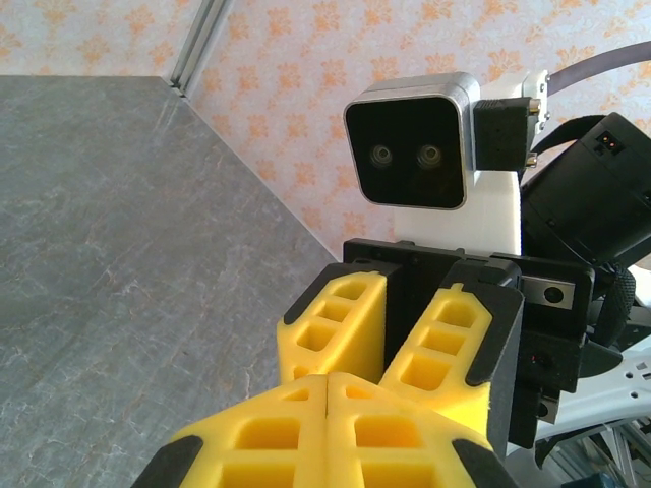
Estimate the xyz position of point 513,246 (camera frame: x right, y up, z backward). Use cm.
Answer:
(7.3, -0.1, -15.1)

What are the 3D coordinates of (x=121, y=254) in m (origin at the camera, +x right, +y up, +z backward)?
(-0.245, -0.012, -0.490)

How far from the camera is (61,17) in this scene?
0.583 m

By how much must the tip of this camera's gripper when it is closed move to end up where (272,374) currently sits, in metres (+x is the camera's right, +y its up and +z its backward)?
(-0.063, -0.131, -0.415)

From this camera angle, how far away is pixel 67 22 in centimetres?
59.4

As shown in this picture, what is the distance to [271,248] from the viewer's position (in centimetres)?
66.0

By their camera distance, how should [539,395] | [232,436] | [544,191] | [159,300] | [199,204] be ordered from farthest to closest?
[199,204], [159,300], [544,191], [539,395], [232,436]

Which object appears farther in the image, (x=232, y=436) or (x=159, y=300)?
(x=159, y=300)

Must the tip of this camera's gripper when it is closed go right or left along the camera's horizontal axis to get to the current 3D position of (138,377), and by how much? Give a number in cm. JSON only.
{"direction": "left", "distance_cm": 19.0}

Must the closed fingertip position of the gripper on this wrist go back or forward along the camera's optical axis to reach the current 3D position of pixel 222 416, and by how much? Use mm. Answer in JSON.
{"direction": "back", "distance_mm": 23}

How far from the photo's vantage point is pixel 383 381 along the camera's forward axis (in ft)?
0.326

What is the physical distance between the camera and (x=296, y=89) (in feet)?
2.496

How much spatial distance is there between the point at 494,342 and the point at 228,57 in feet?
2.755

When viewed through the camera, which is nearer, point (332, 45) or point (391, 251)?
point (391, 251)

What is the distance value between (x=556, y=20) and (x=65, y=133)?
705 mm

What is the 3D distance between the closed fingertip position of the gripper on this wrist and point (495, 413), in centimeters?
4.5

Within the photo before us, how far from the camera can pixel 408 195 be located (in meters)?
0.154

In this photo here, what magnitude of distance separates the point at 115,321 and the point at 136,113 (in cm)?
40.4

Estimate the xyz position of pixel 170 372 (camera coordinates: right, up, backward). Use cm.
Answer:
(-16.4, -14.0, -43.5)

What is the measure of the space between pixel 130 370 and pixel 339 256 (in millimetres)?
492

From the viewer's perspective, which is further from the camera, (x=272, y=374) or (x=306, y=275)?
(x=306, y=275)

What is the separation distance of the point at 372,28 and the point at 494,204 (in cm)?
61.9

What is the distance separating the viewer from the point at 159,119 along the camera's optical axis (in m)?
0.705

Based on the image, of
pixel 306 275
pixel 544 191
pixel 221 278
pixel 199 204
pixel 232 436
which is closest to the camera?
pixel 232 436

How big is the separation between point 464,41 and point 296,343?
637mm

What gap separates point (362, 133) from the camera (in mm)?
149

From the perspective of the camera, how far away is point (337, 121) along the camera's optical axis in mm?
745
